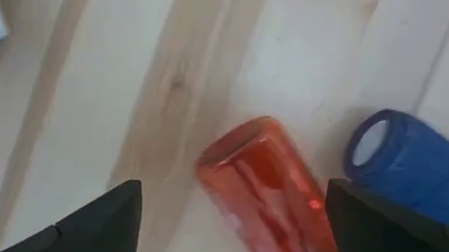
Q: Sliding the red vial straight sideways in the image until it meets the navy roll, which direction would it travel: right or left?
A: right
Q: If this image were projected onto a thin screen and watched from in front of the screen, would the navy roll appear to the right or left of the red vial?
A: right
